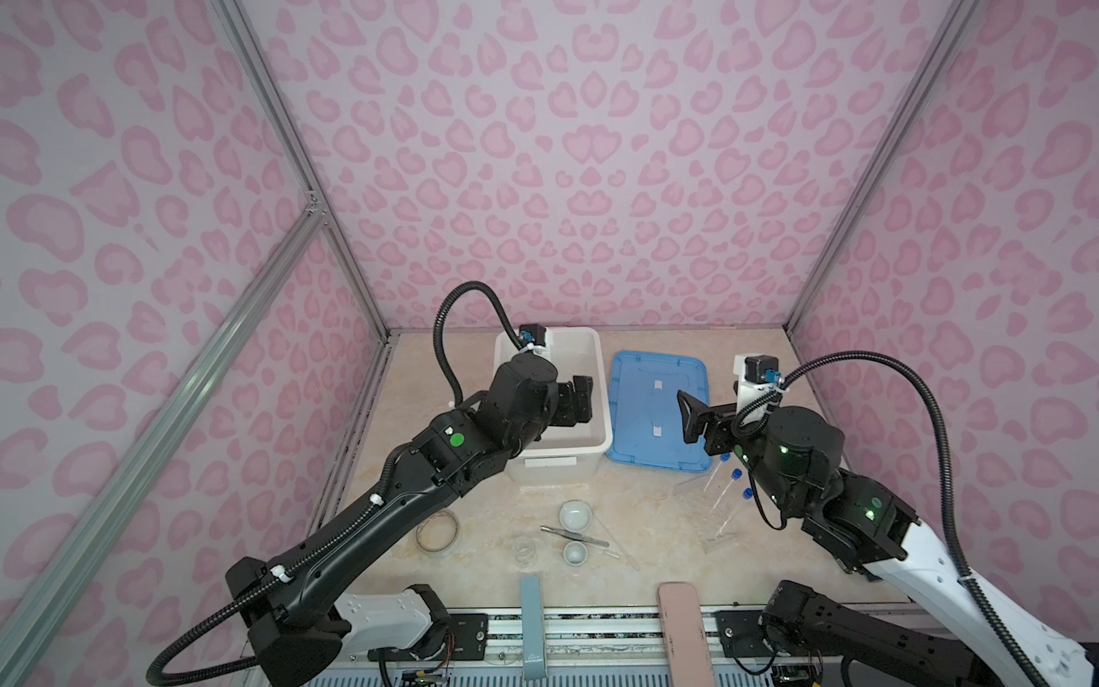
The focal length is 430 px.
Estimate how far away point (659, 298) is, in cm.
119.1
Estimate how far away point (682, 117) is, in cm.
85.0
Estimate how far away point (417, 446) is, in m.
0.457
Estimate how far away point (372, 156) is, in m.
0.897
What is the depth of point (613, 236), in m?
1.046
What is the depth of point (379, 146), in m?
0.881
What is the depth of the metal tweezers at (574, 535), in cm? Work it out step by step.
Edges: (539, 526), (609, 544)
Actual size ≈ 14.4 cm
Size in the image = sqrt((609 - 539)^2 + (544 - 526)^2) = 72 px
Depth = focal length * actual size / size in the image = 430 * 14.4 / 72 = 86.0 cm
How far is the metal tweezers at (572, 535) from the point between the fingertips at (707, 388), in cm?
41.9
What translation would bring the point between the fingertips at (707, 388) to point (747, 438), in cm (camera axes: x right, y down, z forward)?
1.5, 5.7, -11.1
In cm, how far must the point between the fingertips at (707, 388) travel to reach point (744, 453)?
13.8
